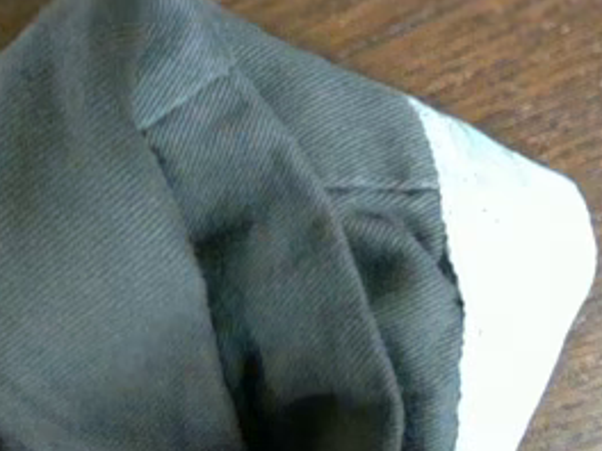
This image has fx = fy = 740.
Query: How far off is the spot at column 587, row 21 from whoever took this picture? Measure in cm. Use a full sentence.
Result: The camera sees the spot at column 587, row 21 at a depth of 9.9 cm.
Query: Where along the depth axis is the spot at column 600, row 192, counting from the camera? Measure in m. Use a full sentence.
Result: Along the camera's viewing axis, the spot at column 600, row 192 is 0.098 m out.
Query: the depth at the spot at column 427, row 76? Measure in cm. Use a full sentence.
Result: The depth of the spot at column 427, row 76 is 10.0 cm.
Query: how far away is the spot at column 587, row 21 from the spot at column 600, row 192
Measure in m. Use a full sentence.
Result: The actual distance between the spot at column 600, row 192 and the spot at column 587, row 21 is close to 0.021 m.
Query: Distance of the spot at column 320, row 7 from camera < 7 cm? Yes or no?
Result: No
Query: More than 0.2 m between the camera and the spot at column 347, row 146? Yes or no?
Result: No
